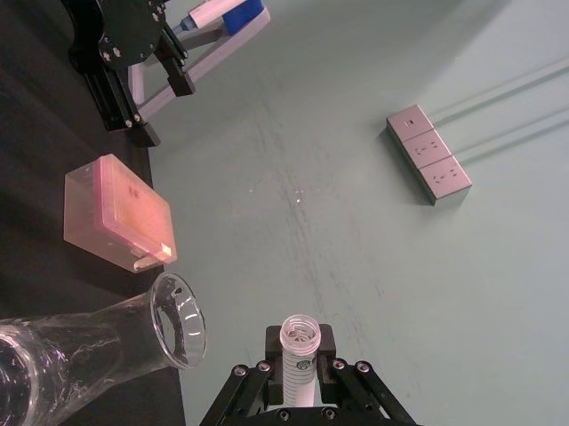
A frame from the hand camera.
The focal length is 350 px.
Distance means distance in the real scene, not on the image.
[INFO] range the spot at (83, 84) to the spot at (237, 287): 20.6in
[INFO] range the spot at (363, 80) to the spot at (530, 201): 20.4in
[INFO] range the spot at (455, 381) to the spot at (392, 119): 23.2in
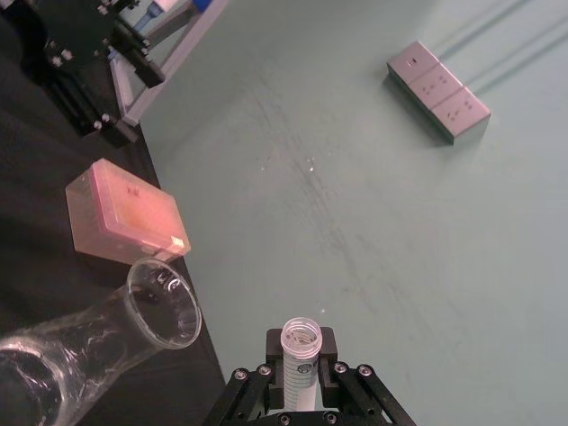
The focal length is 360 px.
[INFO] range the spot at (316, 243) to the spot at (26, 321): 23.5in
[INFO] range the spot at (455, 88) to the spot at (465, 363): 21.5in
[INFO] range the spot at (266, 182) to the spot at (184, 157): 11.3in
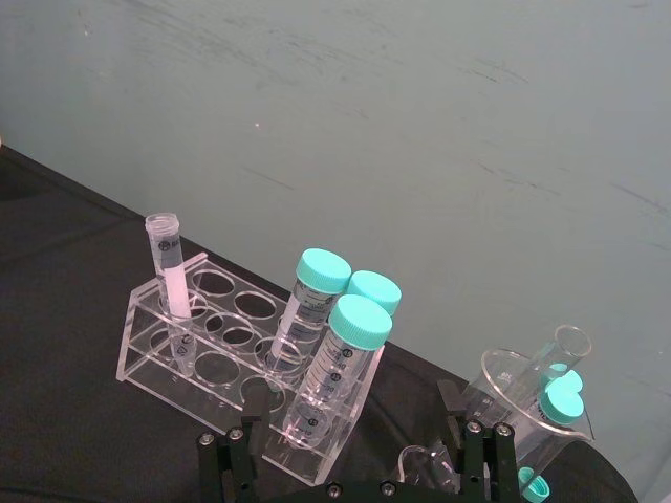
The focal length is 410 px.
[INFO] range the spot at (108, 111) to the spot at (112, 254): 22.2in
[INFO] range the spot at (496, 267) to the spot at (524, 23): 15.0in
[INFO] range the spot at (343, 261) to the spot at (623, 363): 27.1in
